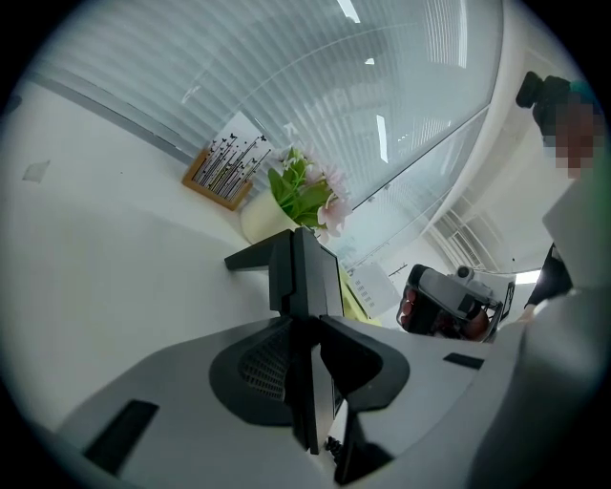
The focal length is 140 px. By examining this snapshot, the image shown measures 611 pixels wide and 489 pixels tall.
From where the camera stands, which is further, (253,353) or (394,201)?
(394,201)

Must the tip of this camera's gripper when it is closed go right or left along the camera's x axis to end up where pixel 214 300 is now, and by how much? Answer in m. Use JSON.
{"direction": "left", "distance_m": 0.096}

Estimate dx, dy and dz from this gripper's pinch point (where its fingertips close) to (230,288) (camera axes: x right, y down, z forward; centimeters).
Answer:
(-9.1, -0.6, 3.8)

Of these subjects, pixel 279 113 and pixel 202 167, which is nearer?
pixel 202 167

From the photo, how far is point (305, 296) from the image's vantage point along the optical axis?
100 mm

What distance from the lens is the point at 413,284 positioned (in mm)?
122

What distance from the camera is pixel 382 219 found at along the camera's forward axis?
32.12 inches

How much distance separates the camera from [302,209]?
0.21m

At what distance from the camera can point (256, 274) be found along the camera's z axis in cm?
19.9

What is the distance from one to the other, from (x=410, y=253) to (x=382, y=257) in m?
1.07

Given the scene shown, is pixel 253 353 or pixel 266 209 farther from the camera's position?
pixel 266 209

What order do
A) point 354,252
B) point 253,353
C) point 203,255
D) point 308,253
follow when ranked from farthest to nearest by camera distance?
point 354,252 → point 203,255 → point 308,253 → point 253,353

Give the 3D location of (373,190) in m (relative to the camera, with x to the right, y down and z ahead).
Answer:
(0.285, -0.231, 0.542)

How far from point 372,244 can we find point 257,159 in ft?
3.92

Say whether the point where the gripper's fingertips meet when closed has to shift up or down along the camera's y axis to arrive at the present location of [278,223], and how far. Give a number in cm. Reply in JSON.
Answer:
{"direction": "up", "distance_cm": 9.0}

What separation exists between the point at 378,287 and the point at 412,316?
729mm

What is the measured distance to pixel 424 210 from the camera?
1.18m

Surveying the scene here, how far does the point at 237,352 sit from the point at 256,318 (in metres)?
0.10

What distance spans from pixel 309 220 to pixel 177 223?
181mm

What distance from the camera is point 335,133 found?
0.956 feet

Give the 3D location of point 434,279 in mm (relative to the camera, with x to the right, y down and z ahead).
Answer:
(122, 31, 106)

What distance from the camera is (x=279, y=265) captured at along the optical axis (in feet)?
0.36

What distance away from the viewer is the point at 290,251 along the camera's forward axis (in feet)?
0.36

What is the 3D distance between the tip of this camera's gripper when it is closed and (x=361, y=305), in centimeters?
83.1

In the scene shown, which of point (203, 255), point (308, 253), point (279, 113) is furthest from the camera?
point (279, 113)

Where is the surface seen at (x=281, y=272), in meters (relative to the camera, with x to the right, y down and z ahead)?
(-0.018, 0.020, 0.109)

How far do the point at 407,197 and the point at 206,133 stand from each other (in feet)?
3.16
